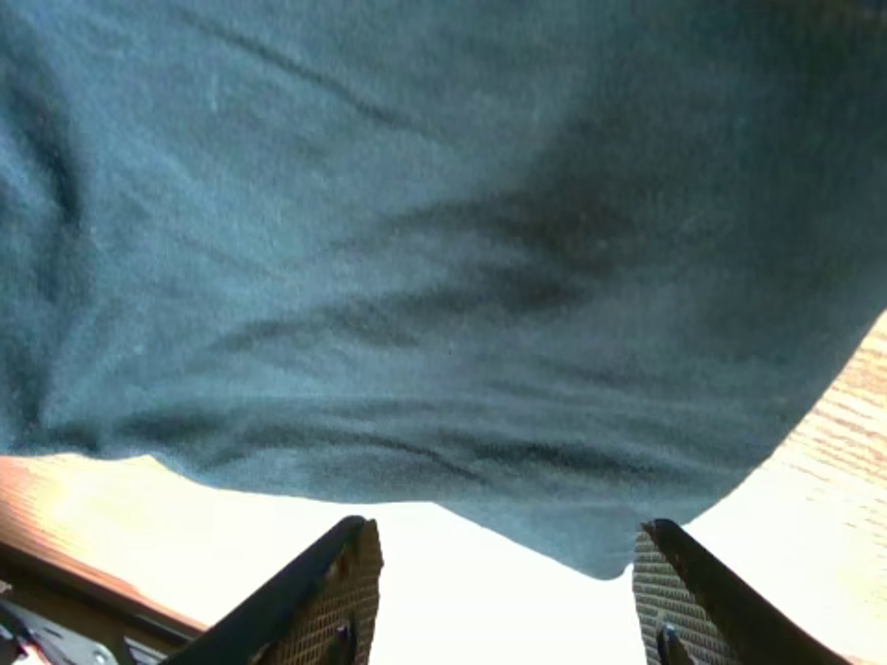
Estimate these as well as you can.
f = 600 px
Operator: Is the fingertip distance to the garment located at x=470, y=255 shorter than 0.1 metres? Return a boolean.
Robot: True
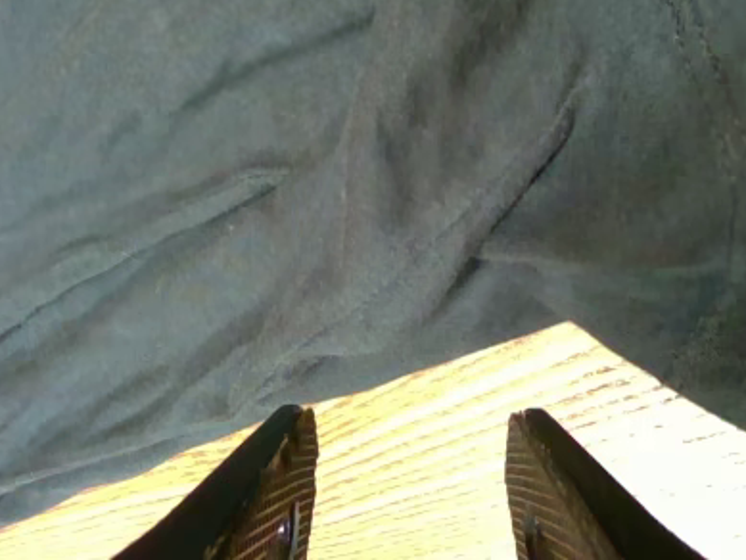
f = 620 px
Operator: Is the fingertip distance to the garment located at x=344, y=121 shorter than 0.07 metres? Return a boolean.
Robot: False
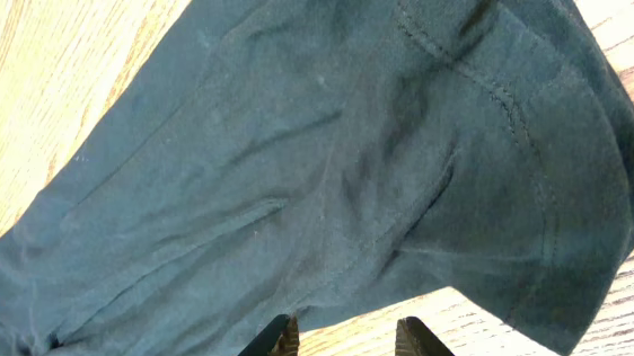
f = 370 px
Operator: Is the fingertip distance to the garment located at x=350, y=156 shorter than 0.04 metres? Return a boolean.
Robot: False
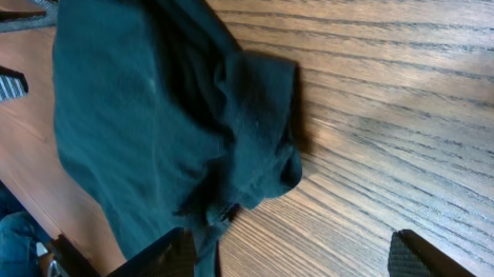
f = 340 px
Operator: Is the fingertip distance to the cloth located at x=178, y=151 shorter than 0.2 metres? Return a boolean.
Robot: True
